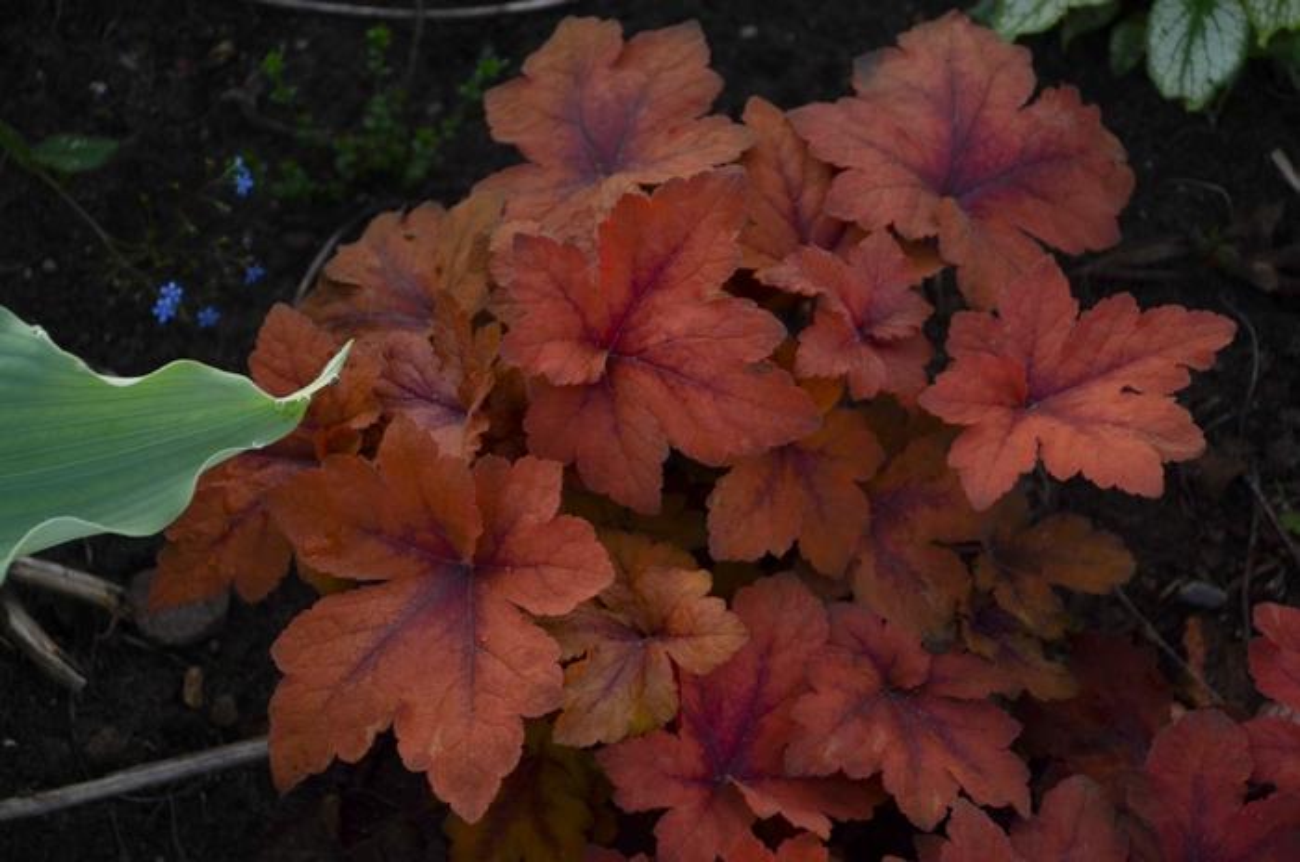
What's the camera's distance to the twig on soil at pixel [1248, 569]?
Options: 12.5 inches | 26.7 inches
26.7 inches
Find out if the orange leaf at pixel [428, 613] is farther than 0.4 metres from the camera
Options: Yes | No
Yes
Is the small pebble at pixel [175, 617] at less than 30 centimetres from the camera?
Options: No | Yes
No
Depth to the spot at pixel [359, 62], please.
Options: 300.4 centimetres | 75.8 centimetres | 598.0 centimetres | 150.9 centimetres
75.8 centimetres
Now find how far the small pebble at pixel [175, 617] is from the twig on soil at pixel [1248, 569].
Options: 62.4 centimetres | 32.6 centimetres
32.6 centimetres
